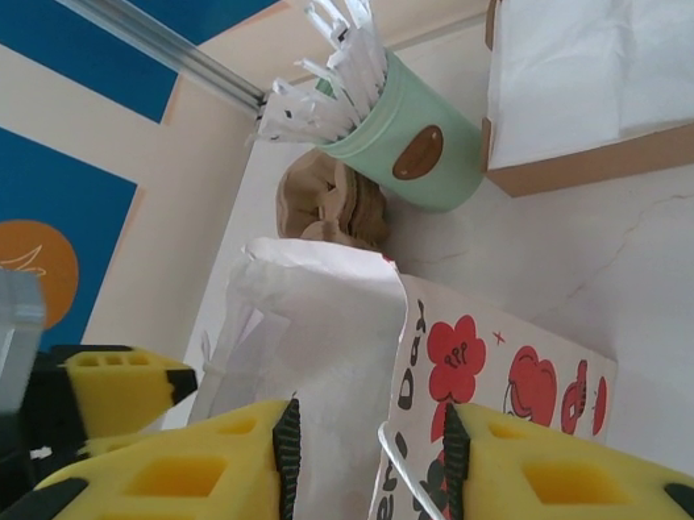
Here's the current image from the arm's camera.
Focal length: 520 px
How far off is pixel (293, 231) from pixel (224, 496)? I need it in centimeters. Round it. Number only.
50
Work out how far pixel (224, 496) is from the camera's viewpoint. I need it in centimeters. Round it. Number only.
6
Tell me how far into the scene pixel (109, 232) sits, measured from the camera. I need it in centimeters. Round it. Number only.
81
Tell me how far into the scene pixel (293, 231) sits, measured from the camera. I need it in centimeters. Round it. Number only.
56
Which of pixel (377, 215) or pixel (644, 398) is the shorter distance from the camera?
pixel (644, 398)
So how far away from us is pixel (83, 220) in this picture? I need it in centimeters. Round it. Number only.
78
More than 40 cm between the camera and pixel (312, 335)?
No.
